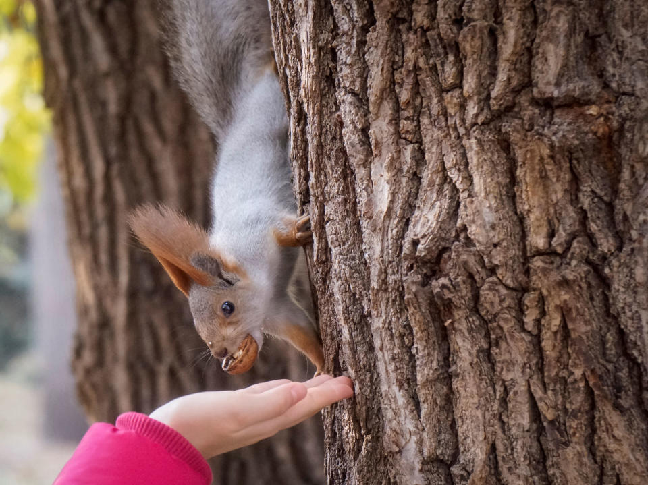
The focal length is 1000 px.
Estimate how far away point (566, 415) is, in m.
0.461
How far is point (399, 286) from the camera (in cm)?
48.9
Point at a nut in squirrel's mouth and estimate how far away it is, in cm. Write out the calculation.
Position in the image: (241, 357)
Edge pixels: (228, 373), (256, 340)
Apparent size = √((256 - 228)² + (373 - 340)²) = 43 px
Real size ≈ 2.6 cm
Depth = focal length × real size / apparent size = 1000 × 2.6 / 43 = 60.5 cm
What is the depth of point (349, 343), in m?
0.514
